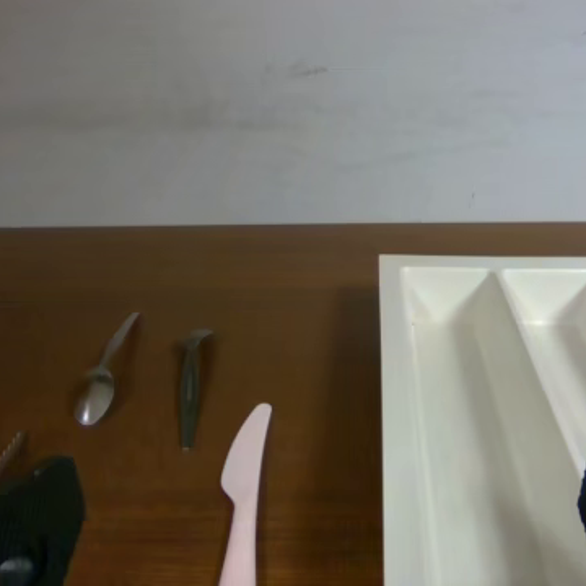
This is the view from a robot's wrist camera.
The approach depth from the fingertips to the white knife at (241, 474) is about 15.7 cm.
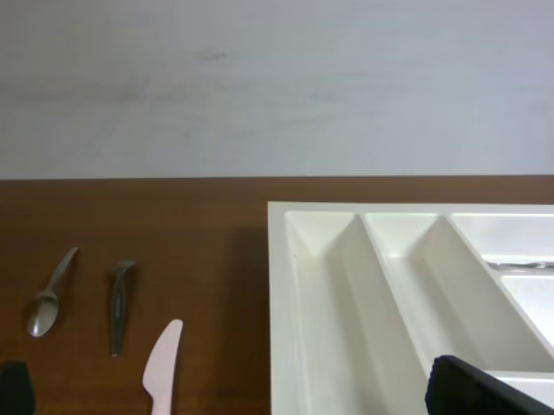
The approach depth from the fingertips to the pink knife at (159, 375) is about 15.7 cm.
